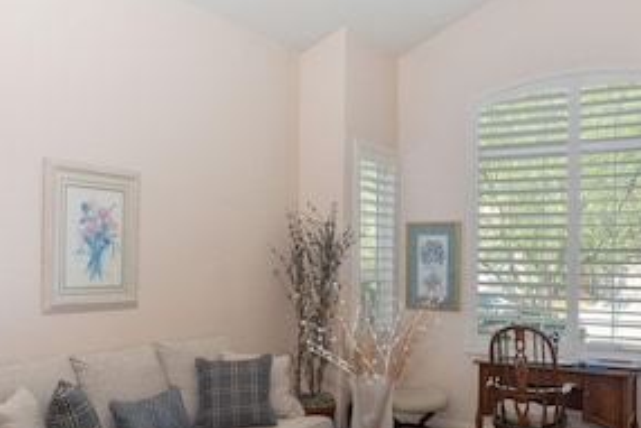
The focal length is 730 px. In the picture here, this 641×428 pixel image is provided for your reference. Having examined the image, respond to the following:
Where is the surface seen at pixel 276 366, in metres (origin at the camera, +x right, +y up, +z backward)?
(-0.27, -0.93, -4.40)

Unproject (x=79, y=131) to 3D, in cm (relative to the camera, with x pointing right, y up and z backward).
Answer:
(-134, 46, -407)

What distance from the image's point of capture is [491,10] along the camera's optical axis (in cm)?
609

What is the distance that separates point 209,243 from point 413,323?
2.12 m

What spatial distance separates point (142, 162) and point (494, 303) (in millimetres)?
3060

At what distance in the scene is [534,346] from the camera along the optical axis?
16.7ft

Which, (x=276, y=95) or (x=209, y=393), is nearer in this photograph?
(x=209, y=393)

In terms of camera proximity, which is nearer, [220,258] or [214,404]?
[214,404]

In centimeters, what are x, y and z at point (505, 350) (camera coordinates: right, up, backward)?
(141, -105, -558)

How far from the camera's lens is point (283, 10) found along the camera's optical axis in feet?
17.3

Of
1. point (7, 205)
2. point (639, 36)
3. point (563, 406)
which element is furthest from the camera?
point (639, 36)

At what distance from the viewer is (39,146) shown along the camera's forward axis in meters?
3.83

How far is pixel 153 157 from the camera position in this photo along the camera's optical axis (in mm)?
4544

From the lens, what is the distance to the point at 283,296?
566cm

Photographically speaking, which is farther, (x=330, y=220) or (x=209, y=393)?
(x=330, y=220)

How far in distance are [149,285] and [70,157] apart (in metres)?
0.95

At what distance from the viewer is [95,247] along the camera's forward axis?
4.12 m

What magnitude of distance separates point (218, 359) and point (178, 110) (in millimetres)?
1634

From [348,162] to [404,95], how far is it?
1117 millimetres

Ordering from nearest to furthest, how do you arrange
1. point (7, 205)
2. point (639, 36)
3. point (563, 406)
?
1. point (7, 205)
2. point (563, 406)
3. point (639, 36)

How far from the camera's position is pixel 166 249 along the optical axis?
465 cm

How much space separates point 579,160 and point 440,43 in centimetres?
154

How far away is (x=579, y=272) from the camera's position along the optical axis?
5.59 meters
